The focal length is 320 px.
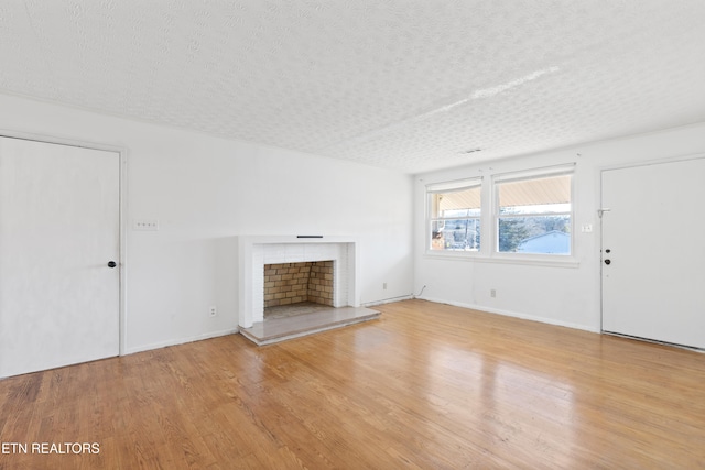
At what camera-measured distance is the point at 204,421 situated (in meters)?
2.19

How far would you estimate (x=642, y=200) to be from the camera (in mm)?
3865

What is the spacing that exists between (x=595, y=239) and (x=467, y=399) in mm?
3116

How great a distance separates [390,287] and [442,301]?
962 mm

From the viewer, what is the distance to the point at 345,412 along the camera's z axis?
2.31 m

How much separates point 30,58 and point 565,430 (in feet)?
14.5

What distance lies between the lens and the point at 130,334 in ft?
11.2

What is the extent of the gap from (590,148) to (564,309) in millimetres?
2200

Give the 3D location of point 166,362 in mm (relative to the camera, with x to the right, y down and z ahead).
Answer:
(-1815, 1250, 3176)

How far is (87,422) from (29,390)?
930 millimetres

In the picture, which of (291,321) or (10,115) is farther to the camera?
(291,321)

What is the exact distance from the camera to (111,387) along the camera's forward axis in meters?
2.66

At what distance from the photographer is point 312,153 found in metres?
4.84

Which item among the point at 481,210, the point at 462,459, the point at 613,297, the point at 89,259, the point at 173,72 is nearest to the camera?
the point at 462,459

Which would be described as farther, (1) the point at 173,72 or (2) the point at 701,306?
(2) the point at 701,306

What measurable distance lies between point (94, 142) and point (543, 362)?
4.96m

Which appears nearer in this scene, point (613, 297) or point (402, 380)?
point (402, 380)

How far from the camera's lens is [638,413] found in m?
2.28

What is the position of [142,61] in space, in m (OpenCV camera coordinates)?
(-1.49, -1.24, 2.31)

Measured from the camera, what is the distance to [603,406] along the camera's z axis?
2367 mm

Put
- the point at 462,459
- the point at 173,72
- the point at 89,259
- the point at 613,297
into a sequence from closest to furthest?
the point at 462,459, the point at 173,72, the point at 89,259, the point at 613,297

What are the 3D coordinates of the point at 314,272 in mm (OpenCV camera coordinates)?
(-647, 638, 5527)

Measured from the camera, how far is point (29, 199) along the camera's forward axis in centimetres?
293
